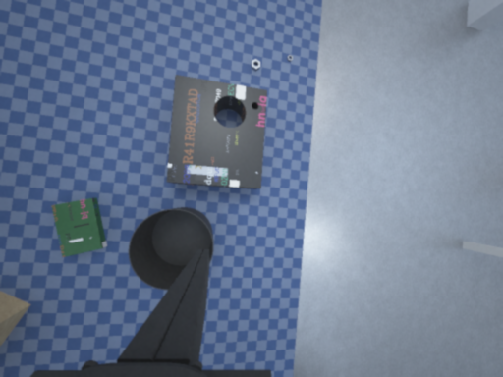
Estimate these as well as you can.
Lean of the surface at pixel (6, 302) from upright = 0 deg
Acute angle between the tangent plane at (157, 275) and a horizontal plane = 87 deg
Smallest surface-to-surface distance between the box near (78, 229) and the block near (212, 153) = 0.121 m
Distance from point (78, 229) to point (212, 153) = 0.238 m
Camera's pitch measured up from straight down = 10 deg
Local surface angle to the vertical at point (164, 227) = 90 deg
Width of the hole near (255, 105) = 0.013 m
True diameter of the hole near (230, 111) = 0.052 m
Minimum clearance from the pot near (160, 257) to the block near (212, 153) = 0.038 m
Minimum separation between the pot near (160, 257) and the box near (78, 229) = 0.069 m
